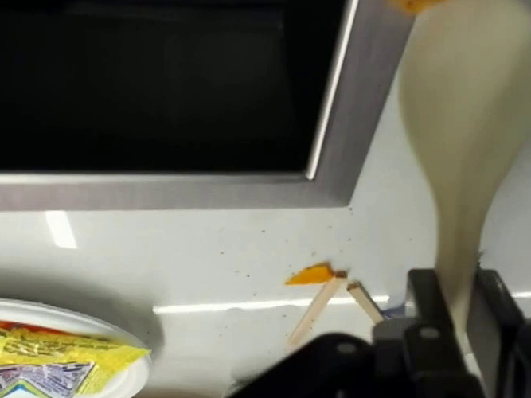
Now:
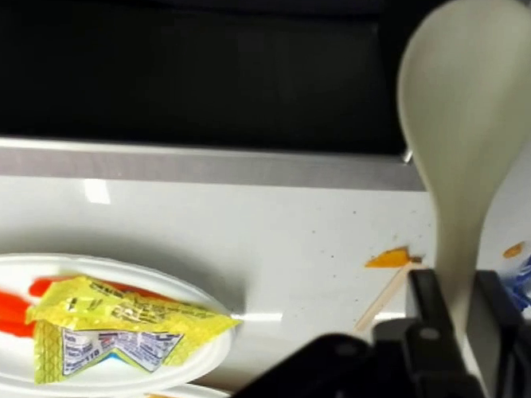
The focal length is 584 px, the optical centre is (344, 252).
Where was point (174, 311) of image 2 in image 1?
[71, 346]
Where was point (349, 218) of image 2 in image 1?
[259, 237]
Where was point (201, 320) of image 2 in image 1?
[105, 351]
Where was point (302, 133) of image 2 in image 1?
[186, 153]
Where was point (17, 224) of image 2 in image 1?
out of view
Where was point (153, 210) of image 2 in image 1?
[31, 240]
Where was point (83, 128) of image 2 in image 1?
out of view
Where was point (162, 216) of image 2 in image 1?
[42, 245]
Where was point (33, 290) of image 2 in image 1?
out of view
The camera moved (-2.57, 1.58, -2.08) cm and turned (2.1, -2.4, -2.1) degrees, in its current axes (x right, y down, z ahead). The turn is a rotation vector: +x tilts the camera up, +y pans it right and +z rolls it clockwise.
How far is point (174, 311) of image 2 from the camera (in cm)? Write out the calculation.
Match in image 1: (71, 346)
Lens distortion: small
Corrected for the turn = (71, 346) rotated by (-2.1, 2.4, 2.1) degrees = (95, 357)
Disparity in x = 95 - 174 = -79 px
Pixels from centre = 95 - 344 = -249 px
Depth = (focal length · move right - pixels from centre · move ahead) / disparity = (584 · (-2.57) - (-249) · (-2.08)) / (-79) = (-1500.88 - 517.92) / (-79) = -2018.8 / (-79) = 25.6 cm
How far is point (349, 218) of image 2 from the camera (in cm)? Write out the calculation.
Match in image 1: (259, 237)
Lens distortion: small
Corrected for the turn = (259, 237) rotated by (-2.1, 2.4, 2.1) degrees = (284, 256)
Disparity in x = 284 - 349 = -65 px
Pixels from centre = 284 - 344 = -60 px
Depth = (focal length · move right - pixels from centre · move ahead) / disparity = (584 · (-2.57) - (-60) · (-2.08)) / (-65) = (-1500.88 - 124.8) / (-65) = -1625.68 / (-65) = 25.0 cm
